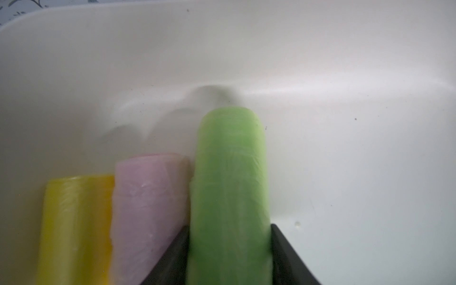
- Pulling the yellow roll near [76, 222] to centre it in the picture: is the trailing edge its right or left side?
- Left.
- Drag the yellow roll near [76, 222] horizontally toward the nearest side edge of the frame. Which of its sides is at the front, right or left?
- Left.
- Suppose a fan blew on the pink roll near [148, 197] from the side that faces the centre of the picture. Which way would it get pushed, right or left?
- Left.
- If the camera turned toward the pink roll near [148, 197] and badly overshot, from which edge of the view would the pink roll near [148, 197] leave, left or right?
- Right.
